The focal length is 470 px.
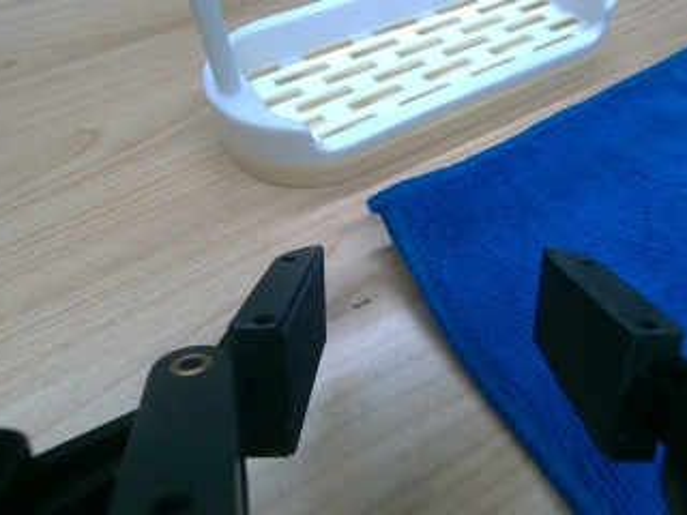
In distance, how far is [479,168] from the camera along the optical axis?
146 millimetres

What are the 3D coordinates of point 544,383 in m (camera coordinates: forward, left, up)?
(0.112, -0.050, -0.032)

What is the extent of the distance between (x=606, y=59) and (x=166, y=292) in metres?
0.198

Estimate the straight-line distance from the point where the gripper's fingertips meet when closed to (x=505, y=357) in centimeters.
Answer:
2.9

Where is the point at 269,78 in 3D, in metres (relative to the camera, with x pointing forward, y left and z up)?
(0.174, 0.027, 0.066)

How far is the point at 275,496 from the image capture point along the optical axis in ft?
0.352

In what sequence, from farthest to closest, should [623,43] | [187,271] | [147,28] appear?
[147,28]
[623,43]
[187,271]

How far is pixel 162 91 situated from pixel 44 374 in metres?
0.117

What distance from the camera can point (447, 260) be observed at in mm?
131

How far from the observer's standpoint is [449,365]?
0.121 meters

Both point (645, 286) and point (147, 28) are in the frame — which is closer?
point (645, 286)

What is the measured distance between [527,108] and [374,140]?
0.068 m

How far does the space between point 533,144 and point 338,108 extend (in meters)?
0.069

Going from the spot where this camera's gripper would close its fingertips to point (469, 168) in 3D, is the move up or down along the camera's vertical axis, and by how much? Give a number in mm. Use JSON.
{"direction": "up", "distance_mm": 36}

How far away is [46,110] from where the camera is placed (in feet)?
0.623

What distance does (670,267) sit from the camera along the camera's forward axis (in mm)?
126

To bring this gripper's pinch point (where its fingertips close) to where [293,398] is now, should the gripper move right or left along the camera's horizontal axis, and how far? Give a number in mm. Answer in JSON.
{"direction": "left", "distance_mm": 28}

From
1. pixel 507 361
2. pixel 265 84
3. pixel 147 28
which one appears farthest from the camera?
pixel 147 28

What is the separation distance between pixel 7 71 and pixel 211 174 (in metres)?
0.112

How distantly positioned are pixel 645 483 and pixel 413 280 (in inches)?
2.95

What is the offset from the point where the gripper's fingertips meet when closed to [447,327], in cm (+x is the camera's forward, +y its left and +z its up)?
(0.9, -0.7, -1.1)

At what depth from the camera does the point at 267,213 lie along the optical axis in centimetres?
15.4

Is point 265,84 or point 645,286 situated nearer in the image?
point 645,286

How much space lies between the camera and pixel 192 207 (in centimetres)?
15.8

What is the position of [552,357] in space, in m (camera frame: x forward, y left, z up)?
(0.091, -0.043, -0.020)

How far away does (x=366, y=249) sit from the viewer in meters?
0.144
